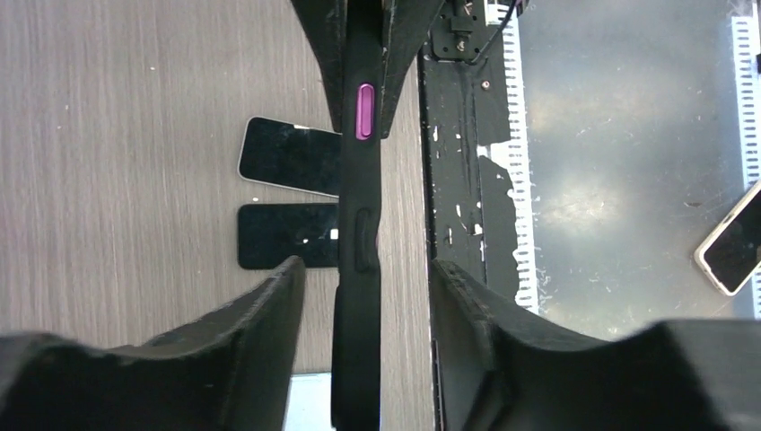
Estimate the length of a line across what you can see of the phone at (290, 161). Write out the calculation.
Real size ≈ 7.0 cm
Endpoints: (286, 187), (298, 125)
Size in the image = √((298 − 286)² + (187 − 125)²) = 63 px
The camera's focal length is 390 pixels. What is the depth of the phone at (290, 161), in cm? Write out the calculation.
Depth = focal length × real size ÷ size in the image = 390 × 7.0 ÷ 63 = 43.3 cm
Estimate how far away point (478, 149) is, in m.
0.47
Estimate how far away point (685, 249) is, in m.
0.52
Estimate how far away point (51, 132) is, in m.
0.39
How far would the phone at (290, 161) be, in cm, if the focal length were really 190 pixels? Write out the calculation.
Depth = focal length × real size ÷ size in the image = 190 × 7.0 ÷ 63 = 21.1 cm
